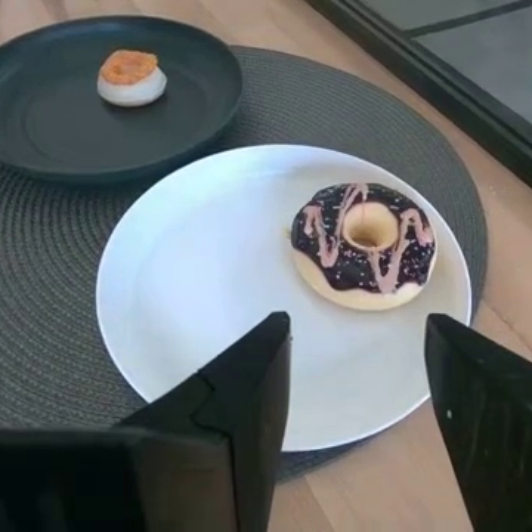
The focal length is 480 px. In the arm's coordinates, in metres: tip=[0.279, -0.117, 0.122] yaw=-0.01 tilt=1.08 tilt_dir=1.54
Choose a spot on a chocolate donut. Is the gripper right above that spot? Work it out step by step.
Chocolate donut: pixel (362, 243)
Spot straight below the gripper: (319, 507)
Offset right in the image ~ 0.023 m
Offset up in the image ~ 0.130 m
Image right, in the arm's axes = (cos(yaw), sin(yaw)) = (cos(-0.01), sin(-0.01)) = (1.000, -0.010)
Image up, in the arm's axes = (-sin(yaw), cos(yaw)) = (0.010, 1.000)
Move = offset right * image right + offset up * image up = 0.023 * (1.000, -0.010) + 0.130 * (0.010, 1.000) = (0.024, 0.130) m
New position = tip + move = (0.279, -0.117) + (0.024, 0.130) = (0.303, 0.013) m
Length of the move = sqrt(0.024**2 + 0.130**2) = 0.132 m
Lined up (within 0.02 m)? 0.132 >= 0.02, so no
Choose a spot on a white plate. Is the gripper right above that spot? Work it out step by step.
White plate: pixel (194, 296)
Spot straight below the gripper: (319, 507)
Offset right in the image ~ -0.068 m
Offset up in the image ~ 0.099 m
Image right, in the arm's axes = (cos(yaw), sin(yaw)) = (cos(-0.01), sin(-0.01)) = (1.000, -0.010)
Image up, in the arm's axes = (-sin(yaw), cos(yaw)) = (0.010, 1.000)
Move = offset right * image right + offset up * image up = -0.068 * (1.000, -0.010) + 0.099 * (0.010, 1.000) = (-0.067, 0.100) m
New position = tip + move = (0.279, -0.117) + (-0.067, 0.100) = (0.212, -0.017) m
Length of the move = sqrt((-0.067)**2 + 0.100**2) = 0.120 m
Lined up (within 0.02 m)? 0.120 >= 0.02, so no
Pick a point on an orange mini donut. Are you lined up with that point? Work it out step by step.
Orange mini donut: pixel (129, 77)
Spot straight below the gripper: (319, 507)
Offset right in the image ~ -0.138 m
Offset up in the image ~ 0.267 m
Image right, in the arm's axes = (cos(yaw), sin(yaw)) = (cos(-0.01), sin(-0.01)) = (1.000, -0.010)
Image up, in the arm's axes = (-sin(yaw), cos(yaw)) = (0.010, 1.000)
Move = offset right * image right + offset up * image up = -0.138 * (1.000, -0.010) + 0.267 * (0.010, 1.000) = (-0.135, 0.268) m
New position = tip + move = (0.279, -0.117) + (-0.135, 0.268) = (0.144, 0.151) m
Length of the move = sqrt((-0.135)**2 + 0.268**2) = 0.300 m
Lined up (within 0.02 m)? 0.300 >= 0.02, so no
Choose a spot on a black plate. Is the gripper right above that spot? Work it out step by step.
Black plate: pixel (33, 110)
Spot straight below the gripper: (319, 507)
Offset right in the image ~ -0.203 m
Offset up in the image ~ 0.246 m
Image right, in the arm's axes = (cos(yaw), sin(yaw)) = (cos(-0.01), sin(-0.01)) = (1.000, -0.010)
Image up, in the arm's axes = (-sin(yaw), cos(yaw)) = (0.010, 1.000)
Move = offset right * image right + offset up * image up = -0.203 * (1.000, -0.010) + 0.246 * (0.010, 1.000) = (-0.201, 0.248) m
New position = tip + move = (0.279, -0.117) + (-0.201, 0.248) = (0.078, 0.131) m
Length of the move = sqrt((-0.201)**2 + 0.248**2) = 0.319 m
Lined up (within 0.02 m)? 0.319 >= 0.02, so no
